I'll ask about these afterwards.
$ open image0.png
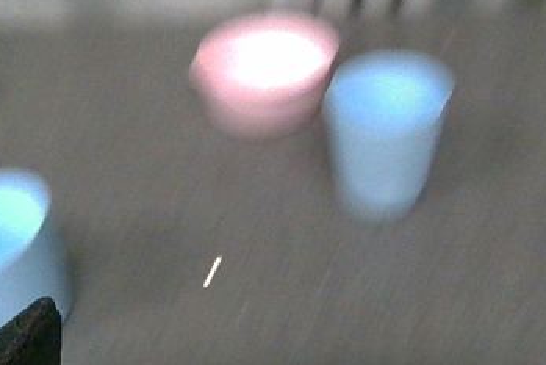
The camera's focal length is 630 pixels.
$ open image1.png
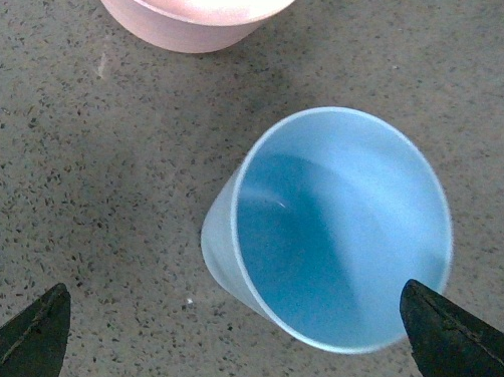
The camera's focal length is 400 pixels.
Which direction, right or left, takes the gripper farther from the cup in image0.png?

left

